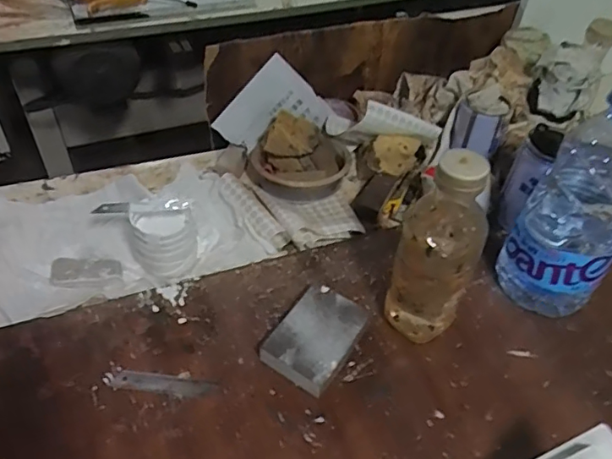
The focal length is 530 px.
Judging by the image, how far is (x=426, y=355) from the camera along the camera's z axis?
1.786 ft

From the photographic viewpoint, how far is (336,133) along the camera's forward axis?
762 mm

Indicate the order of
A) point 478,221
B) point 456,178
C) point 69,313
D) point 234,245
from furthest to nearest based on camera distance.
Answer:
point 234,245 → point 69,313 → point 478,221 → point 456,178

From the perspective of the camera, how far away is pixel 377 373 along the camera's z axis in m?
0.528

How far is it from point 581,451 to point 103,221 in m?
0.576

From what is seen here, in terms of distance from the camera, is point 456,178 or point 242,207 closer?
point 456,178

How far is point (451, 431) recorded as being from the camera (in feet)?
1.615

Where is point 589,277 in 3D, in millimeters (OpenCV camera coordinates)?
(286, 49, 537)

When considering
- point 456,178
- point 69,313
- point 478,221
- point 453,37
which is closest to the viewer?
point 456,178

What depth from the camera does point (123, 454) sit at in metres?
0.464

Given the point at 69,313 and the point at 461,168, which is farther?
the point at 69,313

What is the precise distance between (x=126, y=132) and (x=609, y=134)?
7.425 ft

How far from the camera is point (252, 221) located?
2.171 feet

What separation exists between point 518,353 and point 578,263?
110 mm

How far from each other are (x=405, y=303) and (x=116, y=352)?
290 mm

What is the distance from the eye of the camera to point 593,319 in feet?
1.928

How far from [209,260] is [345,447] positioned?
274mm

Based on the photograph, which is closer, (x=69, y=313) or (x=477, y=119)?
(x=69, y=313)

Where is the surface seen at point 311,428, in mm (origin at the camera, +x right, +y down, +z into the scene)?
(5, 181, 485)

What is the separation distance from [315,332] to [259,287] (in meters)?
0.097

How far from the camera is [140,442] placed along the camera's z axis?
1.538 feet

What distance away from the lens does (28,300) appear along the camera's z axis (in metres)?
0.607

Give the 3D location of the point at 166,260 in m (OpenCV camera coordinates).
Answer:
(-0.155, 0.035, 0.591)
